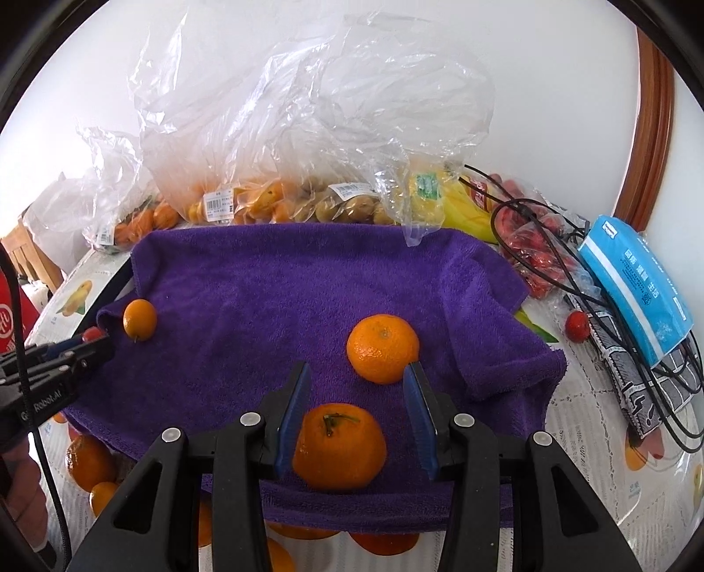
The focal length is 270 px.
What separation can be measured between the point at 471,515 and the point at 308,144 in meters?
0.274

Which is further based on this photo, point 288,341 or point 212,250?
point 212,250

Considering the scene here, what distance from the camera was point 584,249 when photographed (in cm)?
21.3

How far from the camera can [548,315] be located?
0.648 feet

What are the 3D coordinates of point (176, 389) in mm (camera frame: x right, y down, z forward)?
(-123, 61, 148)

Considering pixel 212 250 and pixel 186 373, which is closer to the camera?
pixel 186 373

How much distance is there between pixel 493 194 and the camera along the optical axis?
27.7 cm

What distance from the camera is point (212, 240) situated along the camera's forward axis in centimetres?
23.4

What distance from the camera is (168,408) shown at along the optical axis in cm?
13.8

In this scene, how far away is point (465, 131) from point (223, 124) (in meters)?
0.211

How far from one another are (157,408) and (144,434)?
2.1cm

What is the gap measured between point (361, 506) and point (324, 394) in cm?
7.7

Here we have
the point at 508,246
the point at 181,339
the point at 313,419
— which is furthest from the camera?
the point at 508,246

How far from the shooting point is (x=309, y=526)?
98 millimetres

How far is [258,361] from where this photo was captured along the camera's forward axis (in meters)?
0.168

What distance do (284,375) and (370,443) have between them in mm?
80

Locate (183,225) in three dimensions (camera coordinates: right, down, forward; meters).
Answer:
(-0.244, -0.105, 0.316)

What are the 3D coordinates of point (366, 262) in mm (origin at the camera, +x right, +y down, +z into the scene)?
(8, -33, 236)

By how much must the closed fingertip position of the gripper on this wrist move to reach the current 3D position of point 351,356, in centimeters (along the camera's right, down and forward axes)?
(-0.4, -0.4, 2.5)

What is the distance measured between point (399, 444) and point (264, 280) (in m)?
0.168

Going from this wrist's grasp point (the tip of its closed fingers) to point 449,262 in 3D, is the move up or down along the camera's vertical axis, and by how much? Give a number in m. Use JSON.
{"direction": "up", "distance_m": 0.066}

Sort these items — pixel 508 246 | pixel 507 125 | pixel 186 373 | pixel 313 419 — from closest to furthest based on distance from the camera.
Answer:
1. pixel 313 419
2. pixel 186 373
3. pixel 508 246
4. pixel 507 125

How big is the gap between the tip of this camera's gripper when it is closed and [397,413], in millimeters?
39

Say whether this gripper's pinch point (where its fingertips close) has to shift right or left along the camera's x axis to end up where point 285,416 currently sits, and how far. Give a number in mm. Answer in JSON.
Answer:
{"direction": "left", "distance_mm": 24}

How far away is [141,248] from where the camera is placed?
218mm

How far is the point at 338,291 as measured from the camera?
0.214m

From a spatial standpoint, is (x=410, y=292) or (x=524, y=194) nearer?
(x=410, y=292)
